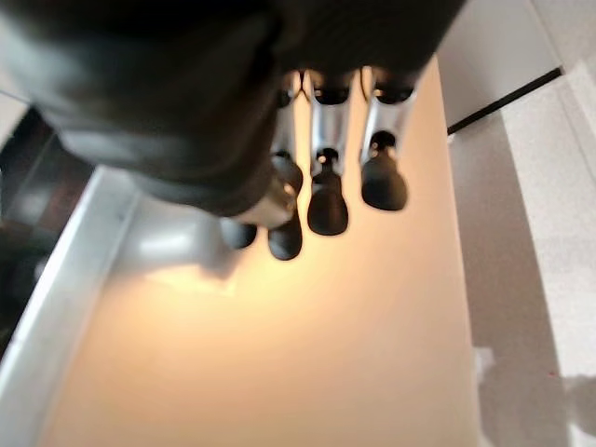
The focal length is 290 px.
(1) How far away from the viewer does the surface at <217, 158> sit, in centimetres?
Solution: 5.0 centimetres or so.
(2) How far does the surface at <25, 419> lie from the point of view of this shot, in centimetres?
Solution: Around 15.5 centimetres.
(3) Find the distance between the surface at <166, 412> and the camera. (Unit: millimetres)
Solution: Roughly 182 millimetres from the viewpoint.
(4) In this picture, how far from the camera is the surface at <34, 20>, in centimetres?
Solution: 3.4 centimetres, roughly.
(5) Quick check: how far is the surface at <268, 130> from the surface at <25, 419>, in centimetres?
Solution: Close to 20.4 centimetres.
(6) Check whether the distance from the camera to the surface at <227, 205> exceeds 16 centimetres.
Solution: no
